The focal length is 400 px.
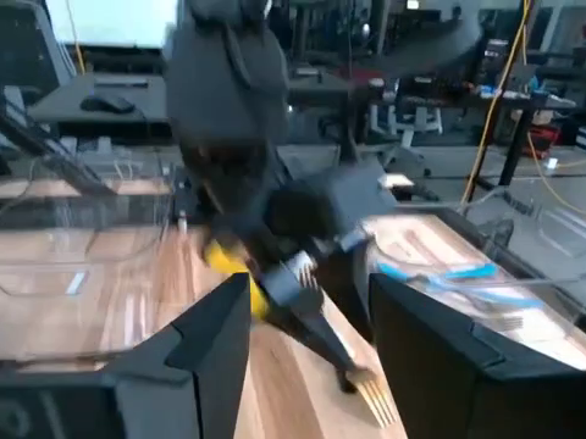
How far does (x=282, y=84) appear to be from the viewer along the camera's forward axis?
0.21 metres

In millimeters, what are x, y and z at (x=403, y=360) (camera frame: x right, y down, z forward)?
(23, 30, 84)

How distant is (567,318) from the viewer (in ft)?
1.34

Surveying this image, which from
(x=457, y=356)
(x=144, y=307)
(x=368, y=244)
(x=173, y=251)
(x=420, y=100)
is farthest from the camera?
(x=420, y=100)

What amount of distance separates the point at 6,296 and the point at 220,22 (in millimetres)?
269

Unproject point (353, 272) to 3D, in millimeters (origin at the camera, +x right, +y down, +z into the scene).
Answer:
(42, 37, 280)

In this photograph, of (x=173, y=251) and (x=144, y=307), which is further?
(x=173, y=251)

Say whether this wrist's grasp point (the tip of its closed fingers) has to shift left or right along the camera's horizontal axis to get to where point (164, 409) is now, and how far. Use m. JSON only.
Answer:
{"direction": "left", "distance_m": 0.021}

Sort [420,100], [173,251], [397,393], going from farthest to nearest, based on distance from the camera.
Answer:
[420,100] → [173,251] → [397,393]

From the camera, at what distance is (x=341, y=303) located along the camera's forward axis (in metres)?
0.30

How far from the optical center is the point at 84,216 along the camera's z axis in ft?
1.75

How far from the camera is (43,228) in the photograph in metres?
0.52

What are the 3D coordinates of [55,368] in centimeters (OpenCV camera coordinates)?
(-20.1, 12.7, 32.5)

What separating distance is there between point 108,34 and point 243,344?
3.13 meters

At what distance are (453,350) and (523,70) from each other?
3253mm

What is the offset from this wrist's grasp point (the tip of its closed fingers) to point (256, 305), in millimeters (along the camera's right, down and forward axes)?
(-29, 35, 135)

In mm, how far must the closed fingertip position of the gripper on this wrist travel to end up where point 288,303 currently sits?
145

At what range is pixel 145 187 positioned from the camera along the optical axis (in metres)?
0.57

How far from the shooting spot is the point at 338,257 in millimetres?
283

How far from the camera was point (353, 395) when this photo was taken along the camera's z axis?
335 millimetres

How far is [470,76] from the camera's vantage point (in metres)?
2.27

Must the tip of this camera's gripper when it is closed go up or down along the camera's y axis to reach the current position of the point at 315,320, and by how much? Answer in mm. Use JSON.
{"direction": "down", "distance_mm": 49}

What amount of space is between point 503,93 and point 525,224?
2316 millimetres

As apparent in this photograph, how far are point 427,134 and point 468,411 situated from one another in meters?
3.84

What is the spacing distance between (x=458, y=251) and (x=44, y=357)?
0.52 meters

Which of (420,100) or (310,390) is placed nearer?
(310,390)
